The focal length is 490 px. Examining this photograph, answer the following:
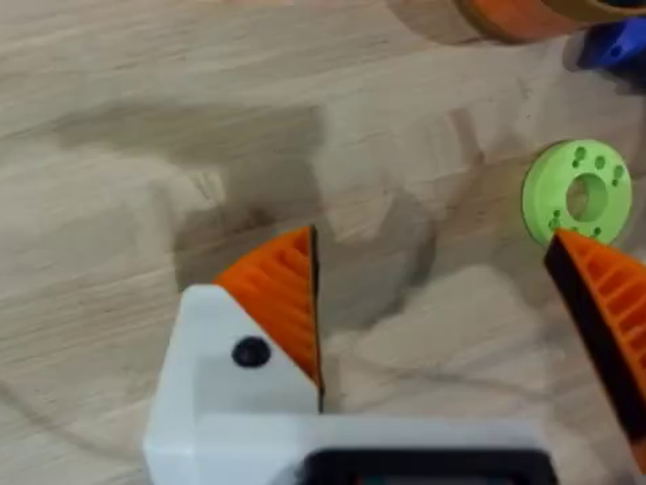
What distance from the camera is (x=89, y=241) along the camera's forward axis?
0.30 m

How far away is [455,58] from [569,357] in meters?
0.29

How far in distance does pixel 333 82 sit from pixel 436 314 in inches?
7.68

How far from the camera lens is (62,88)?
10.71 inches

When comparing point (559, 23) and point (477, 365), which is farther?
point (477, 365)

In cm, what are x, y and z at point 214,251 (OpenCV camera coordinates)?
(-7.2, 0.6, 32.3)

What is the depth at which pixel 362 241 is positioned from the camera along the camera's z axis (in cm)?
35.4

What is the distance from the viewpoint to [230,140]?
0.31 m

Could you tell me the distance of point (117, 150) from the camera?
0.29 meters

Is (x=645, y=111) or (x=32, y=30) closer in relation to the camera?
(x=32, y=30)

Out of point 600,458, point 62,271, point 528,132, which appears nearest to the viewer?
point 62,271

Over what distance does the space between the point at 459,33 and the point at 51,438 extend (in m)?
0.39

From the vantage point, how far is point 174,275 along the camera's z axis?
1.048 ft

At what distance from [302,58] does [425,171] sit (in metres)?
0.12

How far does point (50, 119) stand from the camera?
0.899 feet

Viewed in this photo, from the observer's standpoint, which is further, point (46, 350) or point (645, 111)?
point (645, 111)

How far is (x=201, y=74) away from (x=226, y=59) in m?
0.02

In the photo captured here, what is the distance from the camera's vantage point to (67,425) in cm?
32.5

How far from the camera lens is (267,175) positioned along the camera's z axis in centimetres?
32.0

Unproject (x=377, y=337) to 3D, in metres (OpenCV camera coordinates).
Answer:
(0.042, 0.074, 0.380)

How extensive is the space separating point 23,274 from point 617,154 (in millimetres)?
419

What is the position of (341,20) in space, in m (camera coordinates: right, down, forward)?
(0.011, -0.138, 0.308)

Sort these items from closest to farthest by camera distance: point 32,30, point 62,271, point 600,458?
point 32,30 < point 62,271 < point 600,458
